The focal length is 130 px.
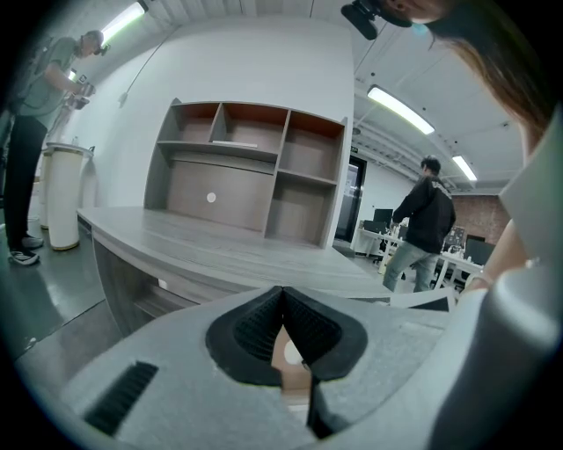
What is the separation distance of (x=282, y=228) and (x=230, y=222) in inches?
10.15

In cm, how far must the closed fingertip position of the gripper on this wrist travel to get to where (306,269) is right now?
20.9

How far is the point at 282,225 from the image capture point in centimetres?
64.4

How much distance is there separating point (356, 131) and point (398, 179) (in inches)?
112.45

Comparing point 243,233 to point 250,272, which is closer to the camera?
point 250,272

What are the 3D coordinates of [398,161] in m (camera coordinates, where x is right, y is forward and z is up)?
(3.486, 3.035, 1.859)

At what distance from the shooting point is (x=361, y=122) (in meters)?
2.014

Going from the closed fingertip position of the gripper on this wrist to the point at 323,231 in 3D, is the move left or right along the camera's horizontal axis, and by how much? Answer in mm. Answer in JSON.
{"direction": "right", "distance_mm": 174}

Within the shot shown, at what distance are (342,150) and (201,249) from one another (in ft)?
2.018

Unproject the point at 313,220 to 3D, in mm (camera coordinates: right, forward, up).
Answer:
(156, 647, 13)

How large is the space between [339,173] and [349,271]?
38.0cm

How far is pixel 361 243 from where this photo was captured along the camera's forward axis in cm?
354.1

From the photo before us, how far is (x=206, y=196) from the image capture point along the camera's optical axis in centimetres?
61.2

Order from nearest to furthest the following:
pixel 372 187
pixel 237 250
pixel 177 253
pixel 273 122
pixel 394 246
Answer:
pixel 177 253, pixel 237 250, pixel 273 122, pixel 394 246, pixel 372 187

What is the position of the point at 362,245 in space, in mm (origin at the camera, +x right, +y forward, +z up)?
(2381, 3546, -675)

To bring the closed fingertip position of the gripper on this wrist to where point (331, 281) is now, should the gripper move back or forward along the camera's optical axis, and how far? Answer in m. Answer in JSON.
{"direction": "forward", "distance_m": 0.149}

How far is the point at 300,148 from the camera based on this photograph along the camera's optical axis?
60.3 centimetres

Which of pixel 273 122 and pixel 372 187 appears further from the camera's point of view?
pixel 372 187

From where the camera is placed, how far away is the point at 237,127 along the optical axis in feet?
1.878

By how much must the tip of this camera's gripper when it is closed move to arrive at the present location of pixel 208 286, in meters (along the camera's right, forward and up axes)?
(-0.160, 0.128, -0.077)

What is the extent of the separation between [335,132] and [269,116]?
1.053 ft

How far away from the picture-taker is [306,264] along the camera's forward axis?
33.7cm

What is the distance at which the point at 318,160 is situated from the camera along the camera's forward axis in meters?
0.612

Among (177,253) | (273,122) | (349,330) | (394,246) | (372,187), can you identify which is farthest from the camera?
(372,187)

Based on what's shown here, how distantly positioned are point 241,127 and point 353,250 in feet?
12.795

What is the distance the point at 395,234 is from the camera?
2251mm

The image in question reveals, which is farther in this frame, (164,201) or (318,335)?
(164,201)
